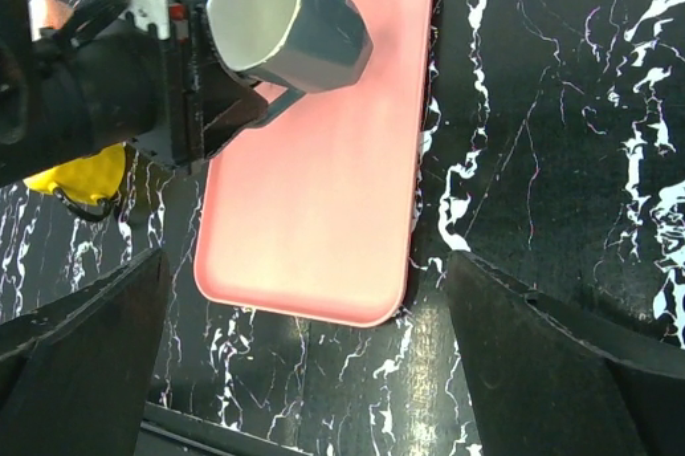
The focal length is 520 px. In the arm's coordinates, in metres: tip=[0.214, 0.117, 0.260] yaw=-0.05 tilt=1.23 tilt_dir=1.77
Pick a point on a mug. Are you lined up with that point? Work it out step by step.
Mug: pixel (282, 17)
Spot straight below the gripper: (520, 308)
Gap right in the picture: about -0.101 m
Gap up in the picture: about 0.189 m
Picture right, in the arm's axes = (cos(yaw), sin(yaw)) = (cos(-0.05), sin(-0.05)) = (0.999, -0.050)
Picture up, in the arm's axes = (-sin(yaw), cos(yaw)) = (0.050, 0.999)
Move = gap right * picture right + gap up * picture up = -0.101 * (0.999, -0.050) + 0.189 * (0.050, 0.999) = (-0.091, 0.194) m
Goal = tip + move = (0.214, 0.117) + (-0.091, 0.194) = (0.123, 0.311) m
Distance to move = sqrt((-0.091)^2 + 0.194^2) = 0.214 m
Lined up (within 0.02 m)? 0.214 >= 0.02, so no
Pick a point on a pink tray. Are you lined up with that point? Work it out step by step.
Pink tray: pixel (321, 203)
Spot straight below the gripper: (520, 308)
Gap right in the picture: about -0.154 m
Gap up in the picture: about 0.095 m
Picture right, in the arm's axes = (cos(yaw), sin(yaw)) = (cos(-0.05), sin(-0.05)) = (0.999, -0.050)
Picture up, in the arm's axes = (-sin(yaw), cos(yaw)) = (0.050, 0.999)
Move = gap right * picture right + gap up * picture up = -0.154 * (0.999, -0.050) + 0.095 * (0.050, 0.999) = (-0.149, 0.103) m
Goal = tip + move = (0.214, 0.117) + (-0.149, 0.103) = (0.065, 0.220) m
Distance to move = sqrt((-0.149)^2 + 0.103^2) = 0.181 m
Lined up (within 0.02 m)? 0.181 >= 0.02, so no
